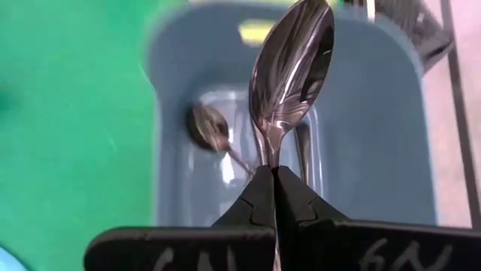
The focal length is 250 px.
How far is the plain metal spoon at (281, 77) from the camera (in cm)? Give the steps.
Physical size ~ 3.1 cm
Edges: (254, 66), (318, 92)
Size in the image = sqrt((318 - 254)**2 + (92 - 66)**2) = 69 px
Distance = focal length * physical size / size in the image = 250 * 3.1 / 69 = 11.2 cm
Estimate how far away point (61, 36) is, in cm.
24.0
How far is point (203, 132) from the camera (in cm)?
24.3
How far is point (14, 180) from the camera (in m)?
0.216
